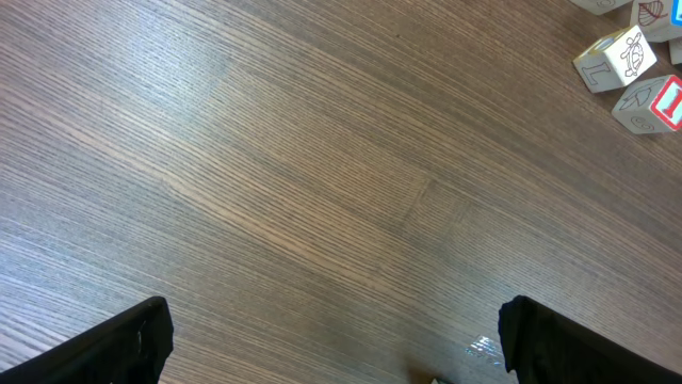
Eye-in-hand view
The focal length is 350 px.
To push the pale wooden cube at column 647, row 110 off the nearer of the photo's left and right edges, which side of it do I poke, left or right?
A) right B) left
B

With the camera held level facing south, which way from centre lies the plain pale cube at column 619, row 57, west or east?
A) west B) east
A

